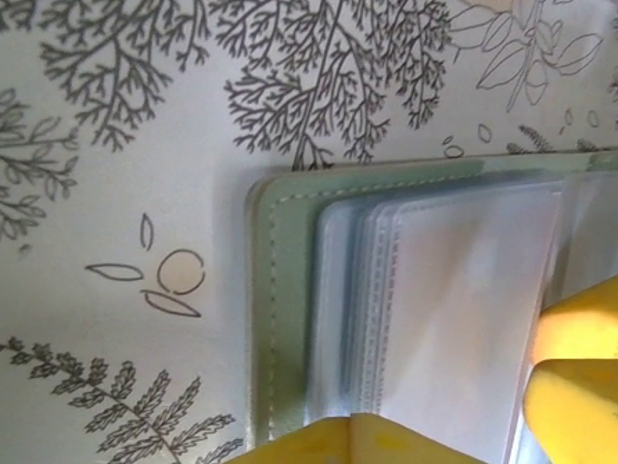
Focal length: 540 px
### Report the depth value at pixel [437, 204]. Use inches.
Pixel [437, 204] sits about 3.7 inches away.

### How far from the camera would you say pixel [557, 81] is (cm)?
The depth is 12.8 centimetres.

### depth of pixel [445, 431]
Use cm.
It's 11.8 centimetres away.

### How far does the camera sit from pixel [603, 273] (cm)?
Close to 15.8 centimetres.

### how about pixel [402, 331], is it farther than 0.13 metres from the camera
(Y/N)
N

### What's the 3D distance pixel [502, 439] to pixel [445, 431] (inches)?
Best guess: 1.2 inches.

